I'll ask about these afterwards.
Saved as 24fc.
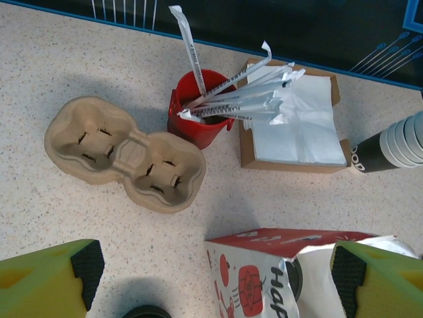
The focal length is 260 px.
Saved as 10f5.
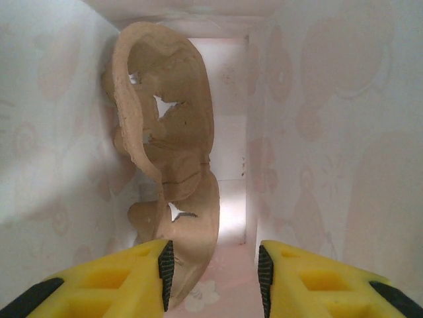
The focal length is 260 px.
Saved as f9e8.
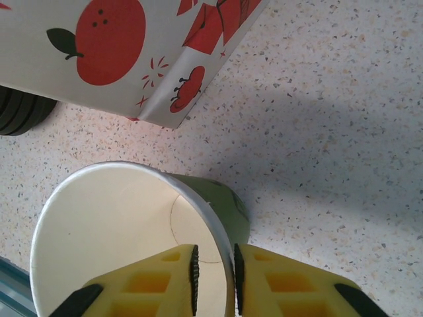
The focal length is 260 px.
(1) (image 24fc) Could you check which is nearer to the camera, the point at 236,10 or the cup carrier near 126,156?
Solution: Pretty sure it's the cup carrier near 126,156.
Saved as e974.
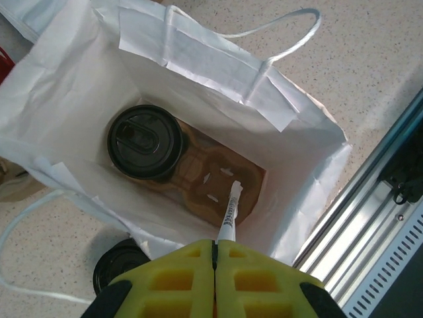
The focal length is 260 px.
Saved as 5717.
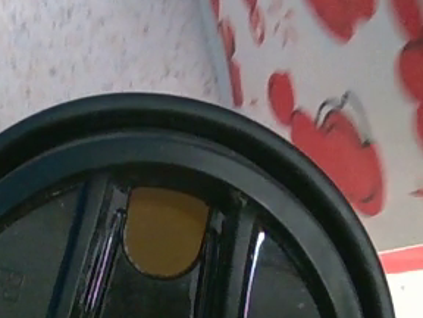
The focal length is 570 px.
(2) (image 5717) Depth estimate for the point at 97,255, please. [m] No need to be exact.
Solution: It's about 0.09 metres away.
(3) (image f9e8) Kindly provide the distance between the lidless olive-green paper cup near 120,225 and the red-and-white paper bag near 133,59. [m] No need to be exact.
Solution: roughly 0.09 metres
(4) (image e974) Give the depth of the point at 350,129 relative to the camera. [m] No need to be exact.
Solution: It's roughly 0.43 metres from the lens.
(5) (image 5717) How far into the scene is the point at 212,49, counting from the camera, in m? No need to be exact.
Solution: 0.35 metres from the camera.
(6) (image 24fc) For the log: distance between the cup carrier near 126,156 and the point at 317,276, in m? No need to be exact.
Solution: Approximately 0.30 metres.
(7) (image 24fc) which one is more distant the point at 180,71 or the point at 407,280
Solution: The point at 180,71 is further.
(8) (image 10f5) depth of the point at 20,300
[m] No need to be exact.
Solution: It's about 0.06 metres away.
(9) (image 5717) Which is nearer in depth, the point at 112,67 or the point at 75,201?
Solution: Pretty sure it's the point at 75,201.
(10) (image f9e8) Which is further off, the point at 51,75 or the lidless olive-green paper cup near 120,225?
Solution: The more distant is the lidless olive-green paper cup near 120,225.
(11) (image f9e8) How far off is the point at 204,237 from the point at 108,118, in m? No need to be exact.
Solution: Just about 0.13 metres.
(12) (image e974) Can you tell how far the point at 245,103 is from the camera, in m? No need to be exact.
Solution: That's 0.21 metres.
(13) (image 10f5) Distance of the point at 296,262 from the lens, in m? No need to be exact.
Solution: The point at 296,262 sits about 0.07 metres away.
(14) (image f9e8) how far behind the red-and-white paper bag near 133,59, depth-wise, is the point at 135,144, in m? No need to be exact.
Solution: The gap is 0.10 metres.
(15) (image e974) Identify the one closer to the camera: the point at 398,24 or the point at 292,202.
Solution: The point at 292,202 is closest.
